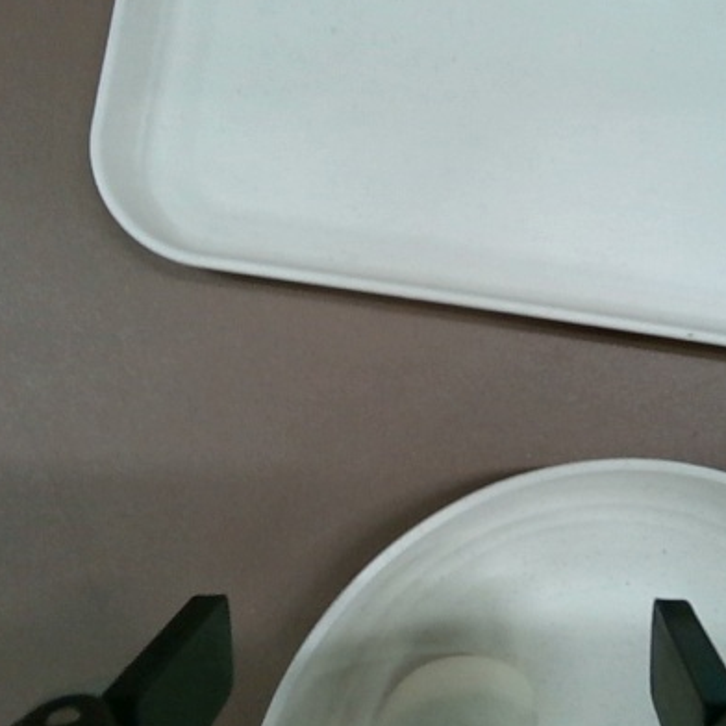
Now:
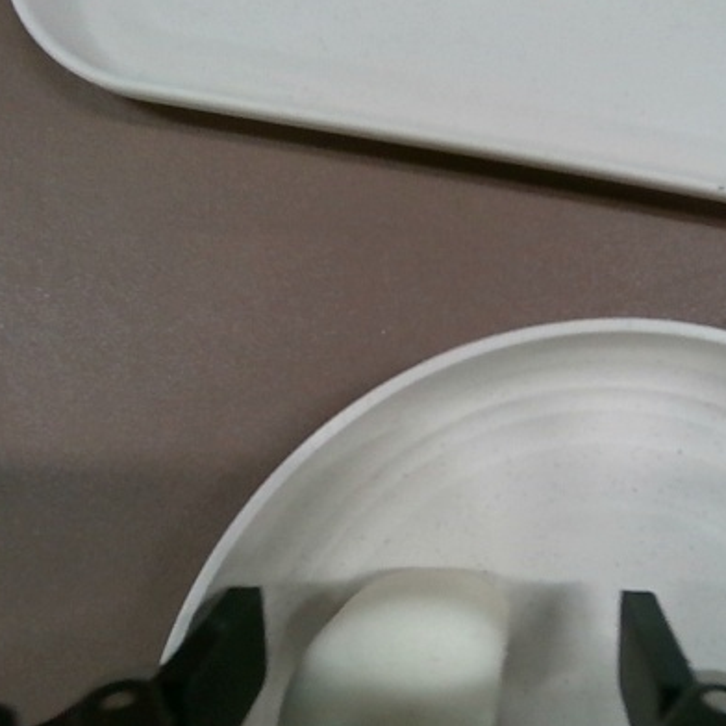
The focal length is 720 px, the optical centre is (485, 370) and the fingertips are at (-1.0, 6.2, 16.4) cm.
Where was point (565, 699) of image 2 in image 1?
out of view
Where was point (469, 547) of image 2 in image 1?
[493, 634]
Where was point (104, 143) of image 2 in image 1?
[170, 300]
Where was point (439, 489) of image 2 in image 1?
[469, 588]
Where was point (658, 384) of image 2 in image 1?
[647, 500]
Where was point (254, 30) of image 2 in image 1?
[298, 203]
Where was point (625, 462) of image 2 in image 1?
[620, 561]
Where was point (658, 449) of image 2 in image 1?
[646, 550]
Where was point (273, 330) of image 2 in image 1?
[320, 455]
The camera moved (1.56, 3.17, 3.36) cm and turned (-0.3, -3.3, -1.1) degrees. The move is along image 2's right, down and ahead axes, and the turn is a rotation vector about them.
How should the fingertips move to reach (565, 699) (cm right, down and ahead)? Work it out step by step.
Match in image 1: out of view, so can't triangulate
Depth by eye ≈ 16.0 cm
Right of the camera = (x - centre x) × depth / focal length = (565 - 485) × 16.0 / 720 = 1.8 cm
Down from the camera = (y - centre y) × depth / focal length = (699 - 370) × 16.0 / 720 = 7.3 cm
Offset = (right, down, depth) - fingertips = (1.8, 7.3, 16.0) - (-1.0, 6.2, 16.4) = (2.8, 1.1, -0.4) cm
Is that point where the fingertips would close? maybe
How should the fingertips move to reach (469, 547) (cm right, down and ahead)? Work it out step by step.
Match in image 1: (493, 634)
Lens distortion: small
With the camera's turn undone = (493, 634) rotated by (0.3, 3.3, 1.1) degrees = (529, 631)
Disparity in y = 631 - 547 = 84 px
Pixels from centre = 631 - 370 = 261 px
Depth = (focal length × move down - pixels from centre × move ahead) / disparity = (720 × 3.17 - 261 × 3.36) / 84 = (2282.4 - 876.96) / 84 = 1405.44 / 84 = 16.7 cm
Right of the camera = (x - centre x) × depth / focal length = (469 - 485) × 16.7 / 720 = -0.4 cm
Down from the camera = (y - centre y) × depth / focal length = (547 - 370) × 16.7 / 720 = 4.1 cm
Offset = (right, down, depth) - fingertips = (-0.4, 4.1, 16.7) - (-1.0, 6.2, 16.4) = (0.6, -2.1, 0.3) cm
Is that point where the fingertips would close? no
